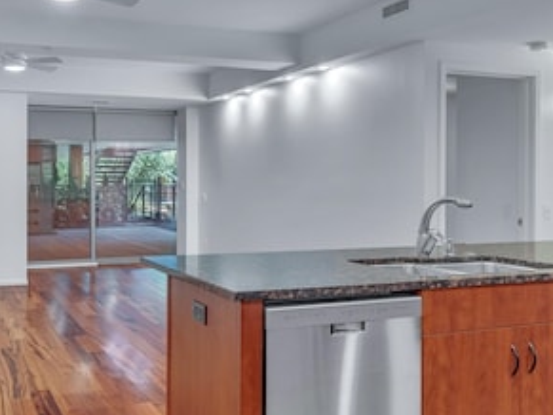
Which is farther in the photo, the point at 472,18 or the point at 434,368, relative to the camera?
the point at 472,18

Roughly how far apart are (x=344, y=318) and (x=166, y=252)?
25.1ft

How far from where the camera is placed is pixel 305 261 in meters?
2.84

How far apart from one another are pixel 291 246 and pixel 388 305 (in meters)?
4.42

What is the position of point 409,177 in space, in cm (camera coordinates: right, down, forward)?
(94, -22, 507)

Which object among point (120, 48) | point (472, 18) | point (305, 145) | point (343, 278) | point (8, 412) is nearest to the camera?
point (343, 278)

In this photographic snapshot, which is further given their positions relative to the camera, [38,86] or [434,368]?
[38,86]

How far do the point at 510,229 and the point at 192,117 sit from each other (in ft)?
16.2

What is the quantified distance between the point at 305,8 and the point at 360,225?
1.81 m

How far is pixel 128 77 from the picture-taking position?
784cm

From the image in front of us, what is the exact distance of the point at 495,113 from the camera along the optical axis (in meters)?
6.15

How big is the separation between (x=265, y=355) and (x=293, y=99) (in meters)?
4.82

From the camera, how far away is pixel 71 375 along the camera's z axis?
4.11 meters

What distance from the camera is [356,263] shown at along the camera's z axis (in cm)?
286

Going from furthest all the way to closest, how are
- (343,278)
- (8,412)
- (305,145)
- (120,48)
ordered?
(305,145)
(120,48)
(8,412)
(343,278)

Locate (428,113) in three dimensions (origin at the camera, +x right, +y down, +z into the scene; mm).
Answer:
(1054, -677, 4951)

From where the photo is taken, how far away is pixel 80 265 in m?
8.95

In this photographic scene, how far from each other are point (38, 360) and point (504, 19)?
12.6 ft

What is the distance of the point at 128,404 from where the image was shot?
3665 millimetres

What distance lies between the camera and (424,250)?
126 inches

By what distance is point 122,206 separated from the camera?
9.56 meters

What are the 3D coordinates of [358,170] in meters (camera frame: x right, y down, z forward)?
(0.65, -0.31, 5.68)
